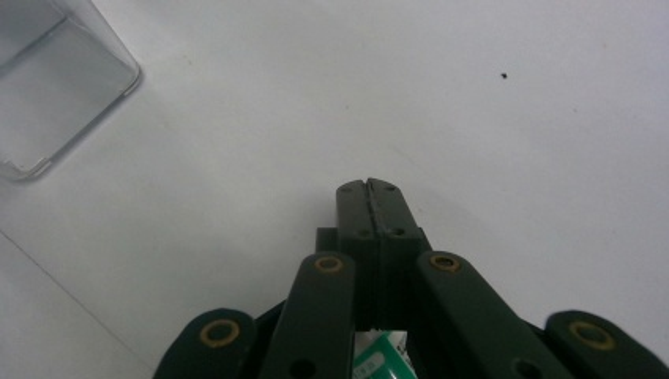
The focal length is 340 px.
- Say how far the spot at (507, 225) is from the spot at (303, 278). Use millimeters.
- 95 millimetres
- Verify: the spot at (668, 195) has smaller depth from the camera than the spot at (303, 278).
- no
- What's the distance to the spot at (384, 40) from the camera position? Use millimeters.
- 146 millimetres
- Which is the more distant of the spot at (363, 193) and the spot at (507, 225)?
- the spot at (507, 225)
